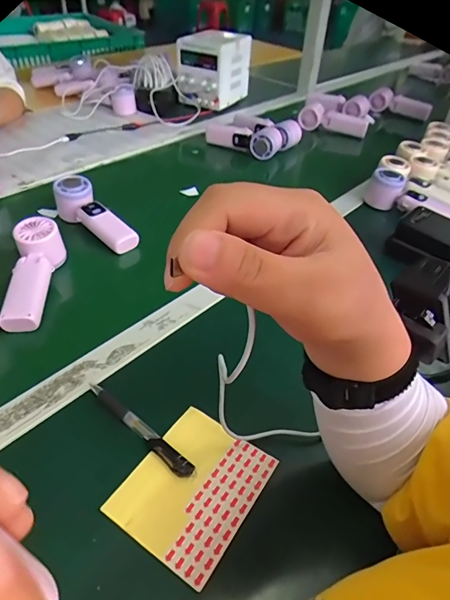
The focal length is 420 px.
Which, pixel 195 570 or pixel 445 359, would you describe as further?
pixel 195 570

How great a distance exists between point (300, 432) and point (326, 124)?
93.2cm

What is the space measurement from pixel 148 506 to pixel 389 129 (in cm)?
126.8

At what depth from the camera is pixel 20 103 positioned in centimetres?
99.4

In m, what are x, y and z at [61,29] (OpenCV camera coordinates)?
(-0.705, -1.166, 1.788)

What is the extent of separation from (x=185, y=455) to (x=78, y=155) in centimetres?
68.5

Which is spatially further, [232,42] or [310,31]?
[310,31]

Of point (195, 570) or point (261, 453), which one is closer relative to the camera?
point (195, 570)

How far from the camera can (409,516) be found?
27.7 centimetres

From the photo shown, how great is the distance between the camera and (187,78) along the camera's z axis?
1108mm

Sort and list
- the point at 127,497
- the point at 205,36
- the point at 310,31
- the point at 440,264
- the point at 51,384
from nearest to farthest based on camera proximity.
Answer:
the point at 440,264, the point at 127,497, the point at 51,384, the point at 205,36, the point at 310,31

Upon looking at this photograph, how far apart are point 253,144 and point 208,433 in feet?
2.262

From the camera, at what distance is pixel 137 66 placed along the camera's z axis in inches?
43.53

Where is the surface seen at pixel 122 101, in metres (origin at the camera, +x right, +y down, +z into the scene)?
(-0.258, -0.501, 1.047)

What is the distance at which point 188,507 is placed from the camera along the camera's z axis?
341 millimetres

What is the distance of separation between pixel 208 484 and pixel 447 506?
0.613ft

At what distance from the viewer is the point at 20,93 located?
39.38 inches

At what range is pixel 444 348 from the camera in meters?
0.263

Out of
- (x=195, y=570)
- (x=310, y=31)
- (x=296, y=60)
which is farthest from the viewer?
(x=296, y=60)

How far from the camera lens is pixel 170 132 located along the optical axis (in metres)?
1.004

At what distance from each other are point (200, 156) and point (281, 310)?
3.162ft

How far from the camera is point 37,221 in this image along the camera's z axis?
54.9 cm

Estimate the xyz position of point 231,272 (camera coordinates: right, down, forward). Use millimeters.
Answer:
(2, -10, 148)
